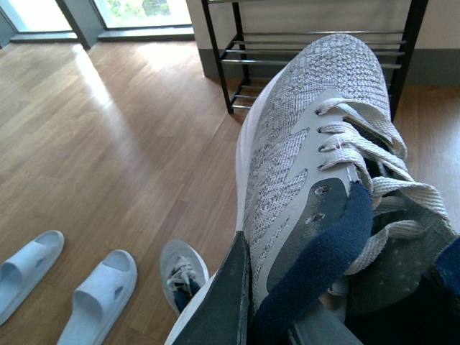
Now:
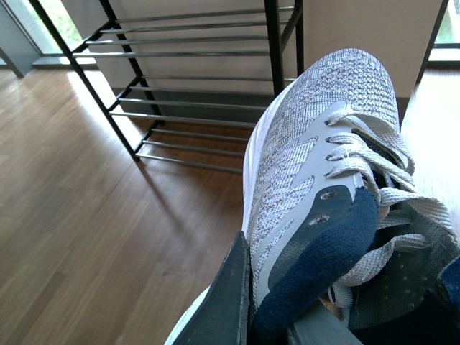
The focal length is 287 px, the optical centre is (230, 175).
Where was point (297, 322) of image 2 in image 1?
on the gripper
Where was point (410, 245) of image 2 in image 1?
moved
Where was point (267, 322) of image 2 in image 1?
on the gripper
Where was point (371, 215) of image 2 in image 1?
on the gripper
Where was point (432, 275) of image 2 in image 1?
on the gripper
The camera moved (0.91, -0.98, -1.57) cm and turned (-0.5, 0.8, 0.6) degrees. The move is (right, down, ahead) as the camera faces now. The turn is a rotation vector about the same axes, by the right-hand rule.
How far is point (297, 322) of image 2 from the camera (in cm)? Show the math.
Same point in image 1: it moves with the camera, so can't triangulate
Depth ≈ 6.1 cm
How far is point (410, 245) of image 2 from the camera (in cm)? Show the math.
Same point in image 1: it moved, so can't triangulate
Depth ≈ 10.0 cm
